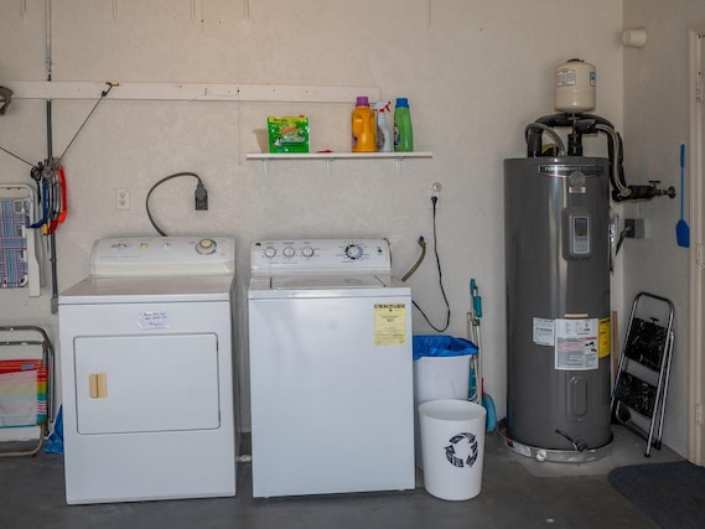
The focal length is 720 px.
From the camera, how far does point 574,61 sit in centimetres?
367

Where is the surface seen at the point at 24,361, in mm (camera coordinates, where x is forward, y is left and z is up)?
(3737, 1709, -503)

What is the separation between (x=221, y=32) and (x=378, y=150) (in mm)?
1034

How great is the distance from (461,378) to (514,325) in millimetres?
419

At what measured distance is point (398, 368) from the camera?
123 inches

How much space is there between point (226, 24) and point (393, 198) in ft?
4.19

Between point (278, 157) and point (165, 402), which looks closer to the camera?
point (165, 402)

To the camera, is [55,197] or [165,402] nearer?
[165,402]

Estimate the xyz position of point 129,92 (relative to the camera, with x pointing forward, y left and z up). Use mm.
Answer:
(3731, 1158, 895)

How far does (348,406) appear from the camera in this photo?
122 inches

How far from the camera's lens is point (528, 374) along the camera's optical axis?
356cm

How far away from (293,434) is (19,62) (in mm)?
2353

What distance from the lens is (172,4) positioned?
3740 mm

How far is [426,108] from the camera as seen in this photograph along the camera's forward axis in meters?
3.94

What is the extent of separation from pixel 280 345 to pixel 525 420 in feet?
4.48

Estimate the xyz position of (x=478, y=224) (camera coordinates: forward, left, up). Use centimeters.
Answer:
(402, -71, 22)

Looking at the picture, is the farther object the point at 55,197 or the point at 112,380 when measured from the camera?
the point at 55,197

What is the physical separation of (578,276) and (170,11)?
2467 mm

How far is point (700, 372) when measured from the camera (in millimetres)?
3421

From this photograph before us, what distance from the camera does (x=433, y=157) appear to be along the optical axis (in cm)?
395

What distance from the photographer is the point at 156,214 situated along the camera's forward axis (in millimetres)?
3816
